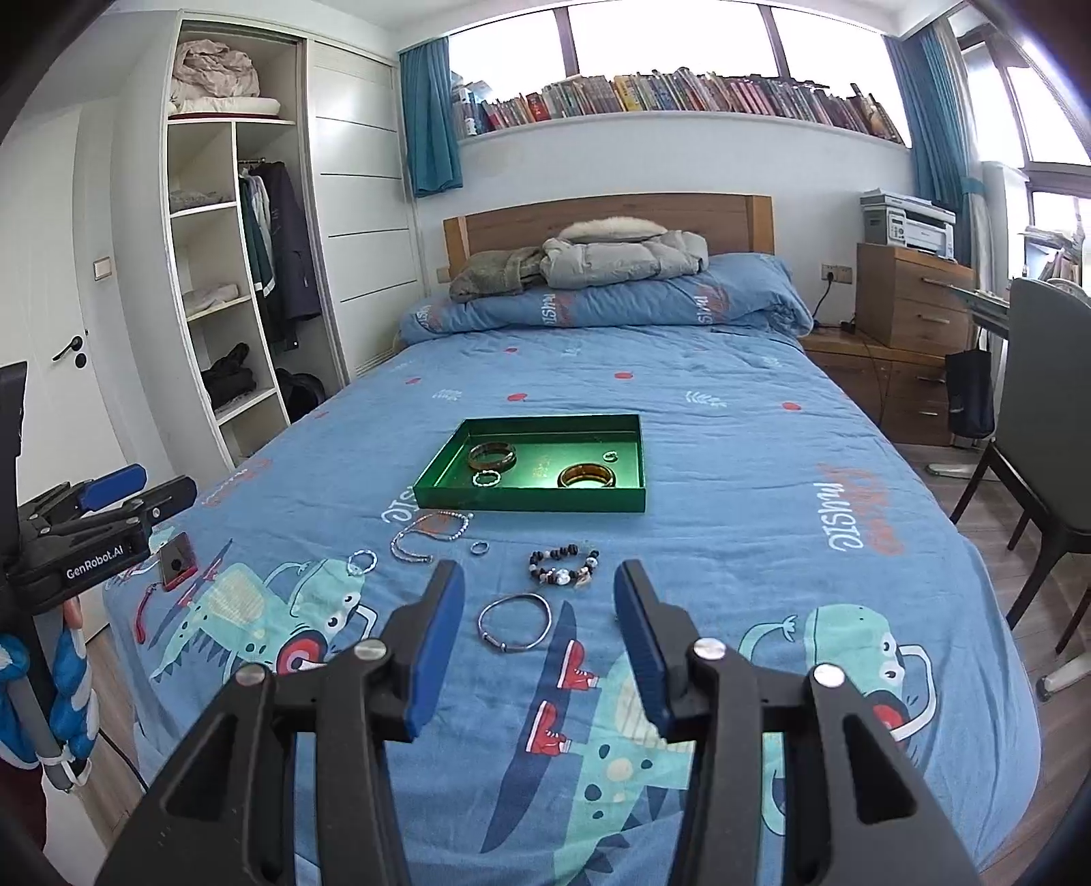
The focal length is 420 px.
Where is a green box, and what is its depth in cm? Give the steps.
Position in the image: (547, 444)
Edge pixels: (430, 463), (642, 463)
Size in the image = 642 - 430 = 212 px
Actual size: about 31.3 cm
Distance from the camera = focal length * actual size / size in the image = 420 * 31.3 / 212 = 62.0 cm
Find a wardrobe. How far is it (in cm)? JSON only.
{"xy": [335, 136], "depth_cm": 127.7}
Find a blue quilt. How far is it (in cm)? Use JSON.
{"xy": [801, 546], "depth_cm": 39.2}
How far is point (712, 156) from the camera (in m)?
1.397
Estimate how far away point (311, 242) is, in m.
1.378
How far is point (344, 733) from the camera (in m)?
0.052
